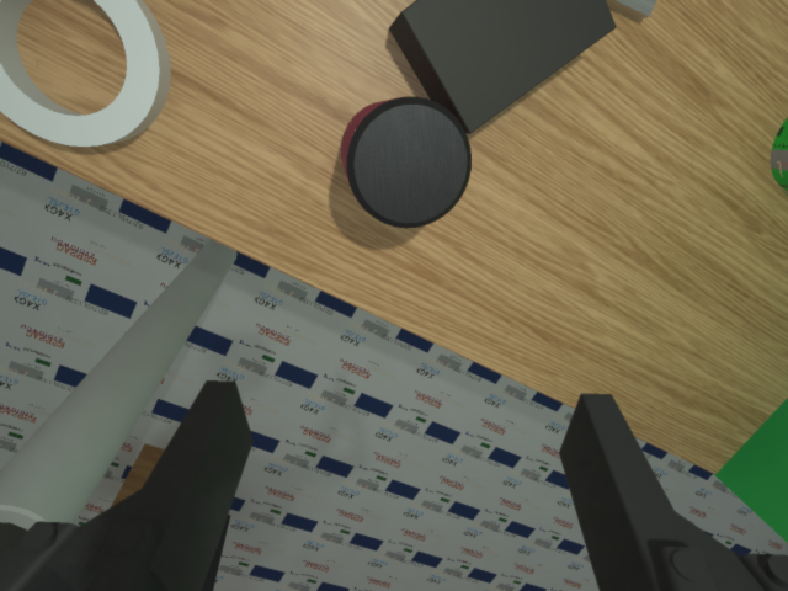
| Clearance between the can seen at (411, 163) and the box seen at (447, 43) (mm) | 12 mm |
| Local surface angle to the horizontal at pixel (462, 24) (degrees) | 0° |
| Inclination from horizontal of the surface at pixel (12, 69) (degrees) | 89° |
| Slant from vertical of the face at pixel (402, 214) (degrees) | 90° |
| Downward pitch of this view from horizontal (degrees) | 67° |
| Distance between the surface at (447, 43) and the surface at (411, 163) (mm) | 90 mm |
